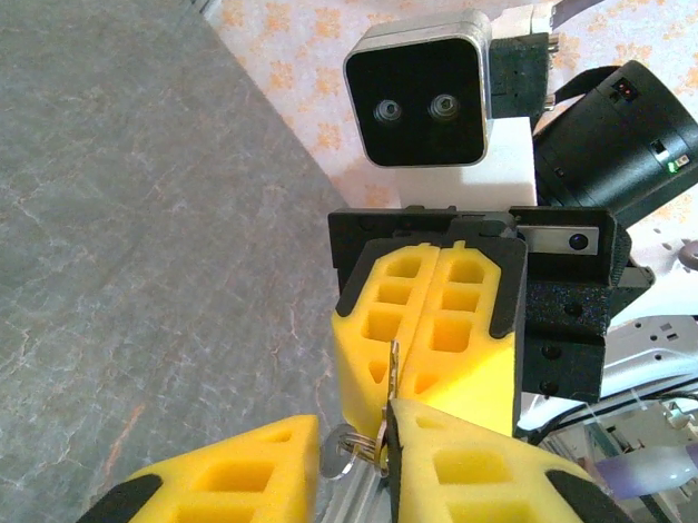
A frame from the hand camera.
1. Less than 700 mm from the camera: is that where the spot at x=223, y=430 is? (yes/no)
yes
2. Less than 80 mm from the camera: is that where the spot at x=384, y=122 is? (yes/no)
no
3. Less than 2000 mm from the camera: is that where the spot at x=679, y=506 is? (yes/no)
yes
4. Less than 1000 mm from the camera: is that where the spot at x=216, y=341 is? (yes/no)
yes
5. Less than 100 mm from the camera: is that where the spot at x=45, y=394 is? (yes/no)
no
